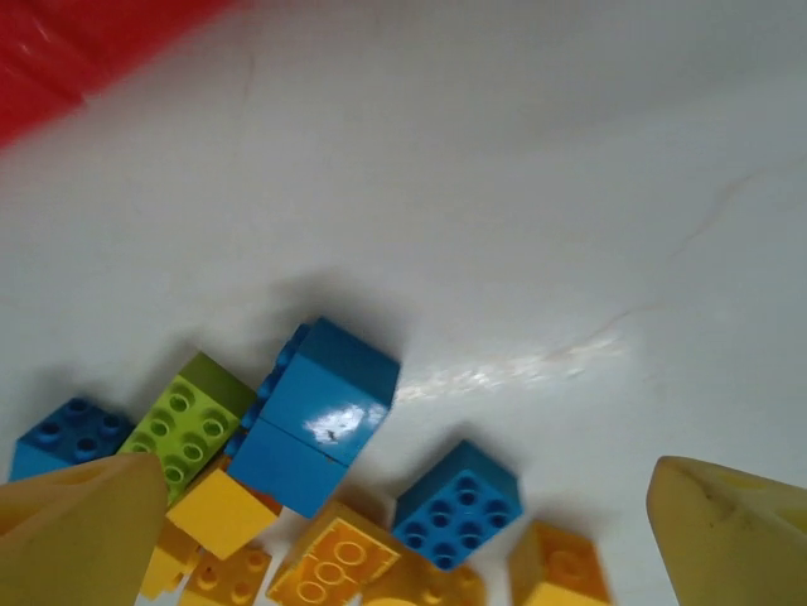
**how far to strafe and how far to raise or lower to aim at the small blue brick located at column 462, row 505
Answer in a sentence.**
Centering the claw on the small blue brick located at column 462, row 505 means moving it 2.2 cm to the right and 8.6 cm down.

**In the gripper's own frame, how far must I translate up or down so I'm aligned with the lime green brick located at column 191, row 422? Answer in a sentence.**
The up/down offset of the lime green brick located at column 191, row 422 from the tool axis, in gripper coordinates, is 5.9 cm down.

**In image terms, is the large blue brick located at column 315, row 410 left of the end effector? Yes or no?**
Yes

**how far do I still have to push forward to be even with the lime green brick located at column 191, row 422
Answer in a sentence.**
The fingertips would draw even with the lime green brick located at column 191, row 422 after a forward move of 8.5 cm.

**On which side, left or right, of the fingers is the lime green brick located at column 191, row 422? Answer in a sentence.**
Horizontally, the lime green brick located at column 191, row 422 is offset from the gripper to the left.

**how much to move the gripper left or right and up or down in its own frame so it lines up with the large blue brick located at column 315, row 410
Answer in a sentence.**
In the gripper's own frame, pointing the fingers straight at the large blue brick located at column 315, row 410 calls for a shift of 3.2 cm to the left and 4.0 cm down.

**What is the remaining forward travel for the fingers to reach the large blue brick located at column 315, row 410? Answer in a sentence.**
Depth-wise, along the approach, the large blue brick located at column 315, row 410 lies in front of the fingers by 7.0 cm.

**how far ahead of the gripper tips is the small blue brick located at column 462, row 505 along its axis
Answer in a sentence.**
To be level with the small blue brick located at column 462, row 505, the gripper must still advance 6.9 cm.

